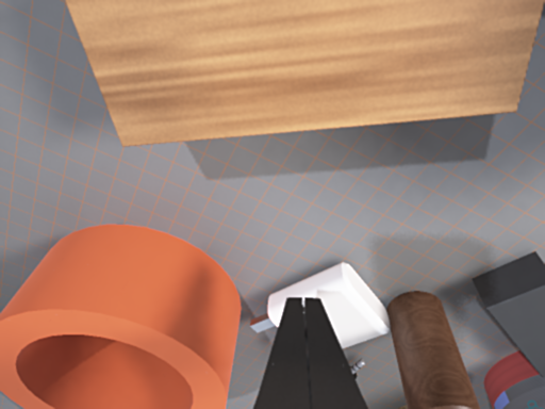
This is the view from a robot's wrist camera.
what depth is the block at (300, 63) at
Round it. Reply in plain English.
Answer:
Depth: 9 centimeters.
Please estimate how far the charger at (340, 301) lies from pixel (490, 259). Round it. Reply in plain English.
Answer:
7 centimeters or so.
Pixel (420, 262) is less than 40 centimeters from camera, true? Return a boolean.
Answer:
true
